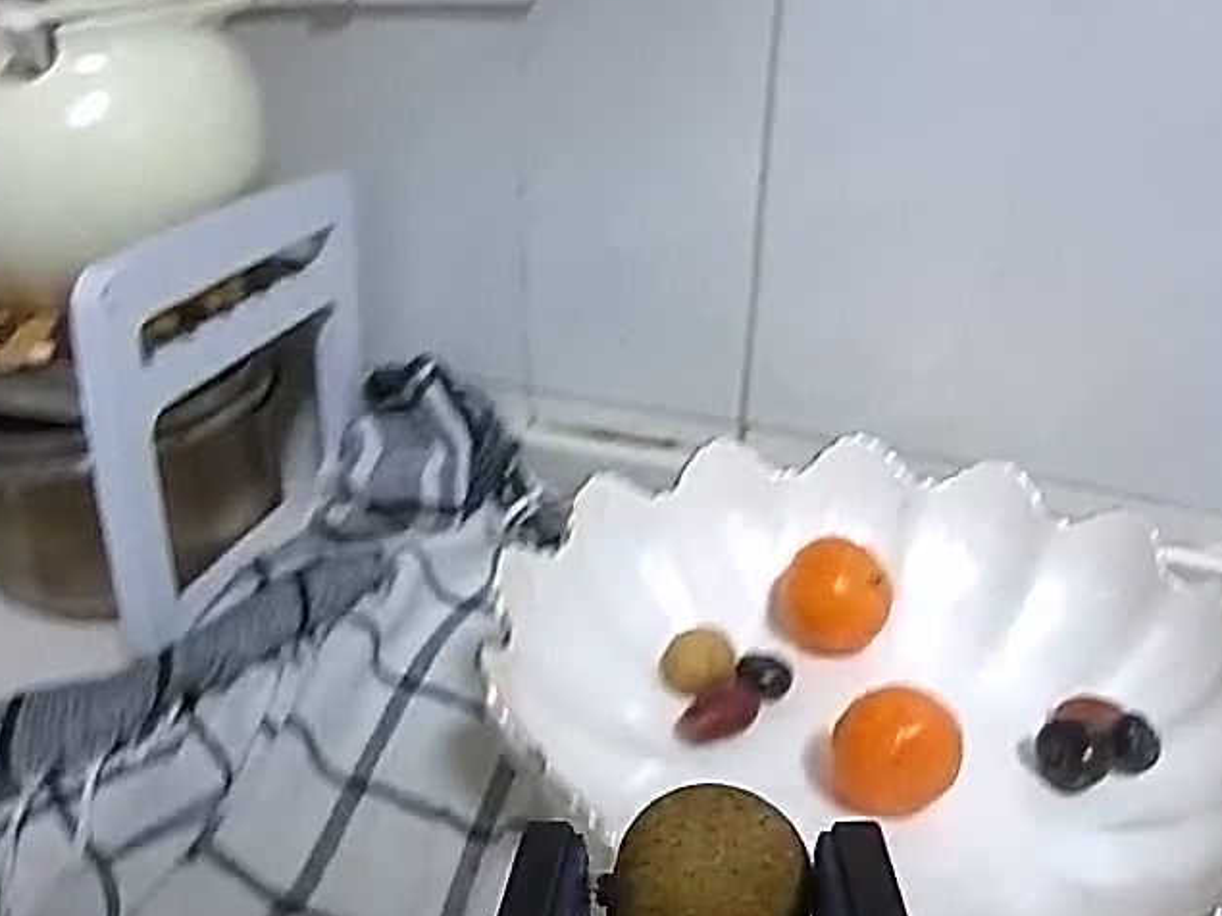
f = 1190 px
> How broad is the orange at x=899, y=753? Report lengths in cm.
approx. 4.4 centimetres
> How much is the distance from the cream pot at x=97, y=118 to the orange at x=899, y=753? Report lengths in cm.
approx. 37.2 centimetres
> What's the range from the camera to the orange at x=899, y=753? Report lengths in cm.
approx. 37.1 centimetres
